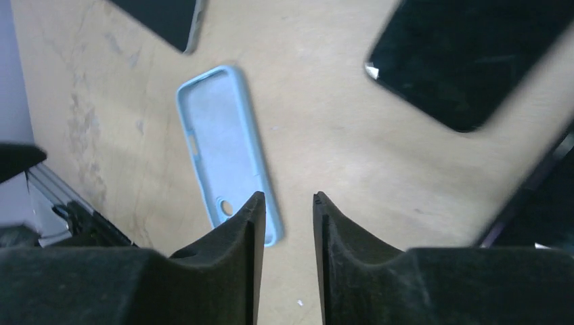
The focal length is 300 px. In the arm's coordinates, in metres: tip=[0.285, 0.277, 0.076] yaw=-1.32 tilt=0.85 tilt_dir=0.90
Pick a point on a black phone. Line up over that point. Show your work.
Black phone: at (468, 61)
Going straight down, the gripper lands at: (344, 169)
Offset right in the picture ≈ 0.067 m
Offset up in the picture ≈ 0.067 m
Picture right, in the arm's axes = (cos(yaw), sin(yaw)) = (cos(-1.32), sin(-1.32)) = (0.248, -0.969)
Picture up, in the arm's axes = (-sin(yaw), cos(yaw)) = (0.969, 0.248)
Move = offset right × picture right + offset up × picture up = 0.067 × (0.248, -0.969) + 0.067 × (0.969, 0.248) = (0.082, -0.048) m
Target = tip + move = (0.285, 0.277) + (0.082, -0.048) = (0.367, 0.229) m
Distance to move = √(0.082² + (-0.048)²) = 0.095 m
Lined up already (within 0.02 m)? 0.095 ≥ 0.02, so no
